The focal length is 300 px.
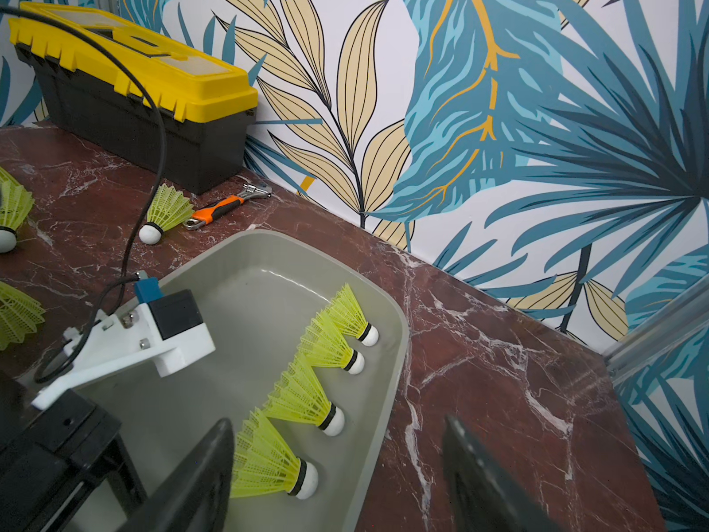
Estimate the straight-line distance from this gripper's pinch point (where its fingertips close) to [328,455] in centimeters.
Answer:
23.5

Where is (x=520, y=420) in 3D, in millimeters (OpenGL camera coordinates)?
(215, -189, -407)

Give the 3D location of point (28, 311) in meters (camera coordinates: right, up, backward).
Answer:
(-0.331, -0.043, -0.282)

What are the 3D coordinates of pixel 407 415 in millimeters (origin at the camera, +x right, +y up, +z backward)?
(60, -164, -358)

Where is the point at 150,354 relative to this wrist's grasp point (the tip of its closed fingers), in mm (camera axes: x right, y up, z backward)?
(-117, 0, -76)

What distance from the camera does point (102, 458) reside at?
144 millimetres

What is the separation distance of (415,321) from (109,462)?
395 millimetres

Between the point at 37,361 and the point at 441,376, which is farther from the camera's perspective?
the point at 441,376

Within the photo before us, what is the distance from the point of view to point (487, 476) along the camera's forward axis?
7.2cm

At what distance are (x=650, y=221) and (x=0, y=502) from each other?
0.719m

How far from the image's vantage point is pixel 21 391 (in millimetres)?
135

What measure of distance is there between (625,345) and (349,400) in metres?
0.545

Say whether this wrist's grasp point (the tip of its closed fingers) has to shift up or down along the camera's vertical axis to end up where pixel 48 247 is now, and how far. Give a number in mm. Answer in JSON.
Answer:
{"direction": "up", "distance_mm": 71}

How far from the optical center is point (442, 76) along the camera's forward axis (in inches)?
19.13

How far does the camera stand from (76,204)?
41.7 centimetres

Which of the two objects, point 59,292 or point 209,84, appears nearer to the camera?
point 59,292

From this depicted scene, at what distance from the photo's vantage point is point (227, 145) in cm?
52.7

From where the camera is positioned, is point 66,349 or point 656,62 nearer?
point 66,349

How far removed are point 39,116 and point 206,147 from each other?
446mm

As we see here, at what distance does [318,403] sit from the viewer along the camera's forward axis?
11.62 inches

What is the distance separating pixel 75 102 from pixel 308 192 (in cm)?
43.1

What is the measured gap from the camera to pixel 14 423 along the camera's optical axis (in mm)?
122

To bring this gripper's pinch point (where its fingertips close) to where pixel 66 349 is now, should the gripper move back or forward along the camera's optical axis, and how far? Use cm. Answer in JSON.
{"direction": "forward", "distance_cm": 5.8}

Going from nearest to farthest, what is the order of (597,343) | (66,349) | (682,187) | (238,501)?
(66,349) < (238,501) < (682,187) < (597,343)

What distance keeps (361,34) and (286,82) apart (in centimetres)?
16.2

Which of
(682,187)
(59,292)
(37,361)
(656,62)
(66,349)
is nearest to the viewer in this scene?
(66,349)

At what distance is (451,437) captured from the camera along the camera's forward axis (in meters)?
0.090
